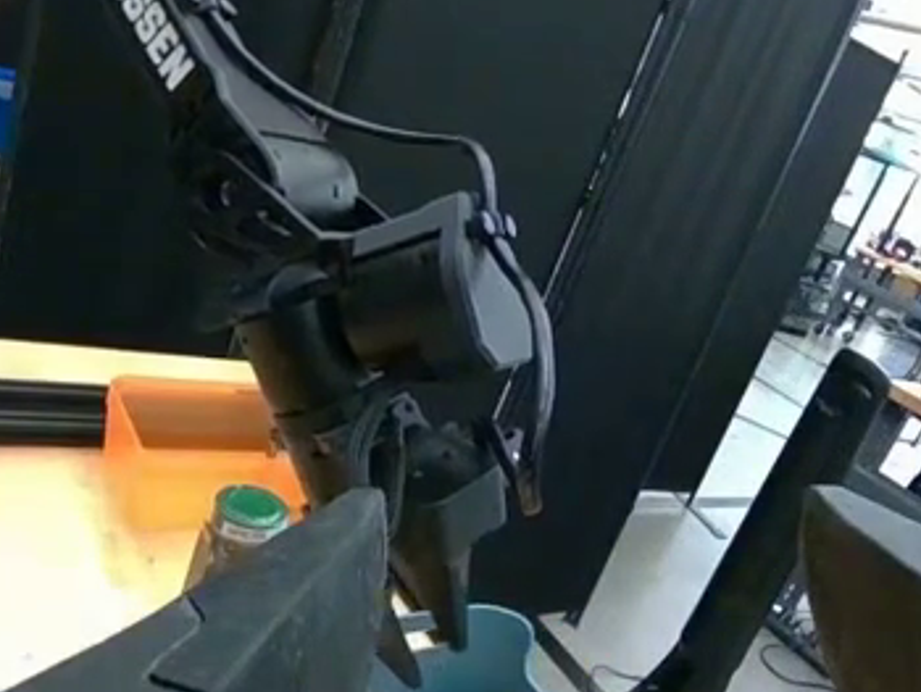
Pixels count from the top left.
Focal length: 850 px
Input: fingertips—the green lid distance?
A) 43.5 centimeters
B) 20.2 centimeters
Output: A)
